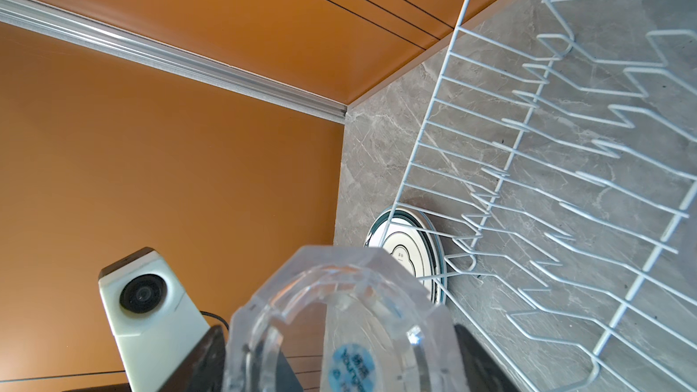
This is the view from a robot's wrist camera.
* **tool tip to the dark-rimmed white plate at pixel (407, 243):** 391 millimeters
